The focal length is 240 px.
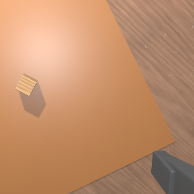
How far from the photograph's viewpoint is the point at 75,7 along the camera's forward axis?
375 millimetres

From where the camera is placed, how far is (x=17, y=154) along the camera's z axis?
0.415 m

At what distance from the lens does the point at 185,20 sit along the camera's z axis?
1.362 ft

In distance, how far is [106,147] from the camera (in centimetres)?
44.3

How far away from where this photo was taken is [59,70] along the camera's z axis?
39.4 centimetres

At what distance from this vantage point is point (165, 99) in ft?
1.451

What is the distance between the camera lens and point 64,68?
394 mm
